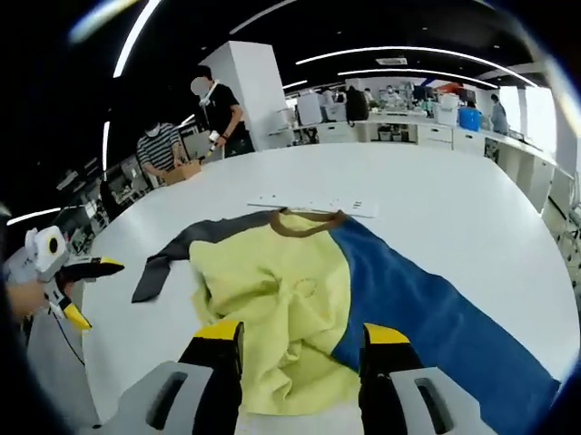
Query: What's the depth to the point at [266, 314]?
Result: Approximately 16.9 cm.
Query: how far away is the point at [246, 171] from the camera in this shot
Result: Approximately 73.1 cm.
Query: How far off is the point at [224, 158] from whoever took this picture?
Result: Approximately 134.5 cm.
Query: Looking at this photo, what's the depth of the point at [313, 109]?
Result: Approximately 200.4 cm.
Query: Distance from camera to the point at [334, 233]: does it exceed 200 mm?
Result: Yes.
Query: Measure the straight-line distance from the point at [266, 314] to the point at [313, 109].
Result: Approximately 246.5 cm.
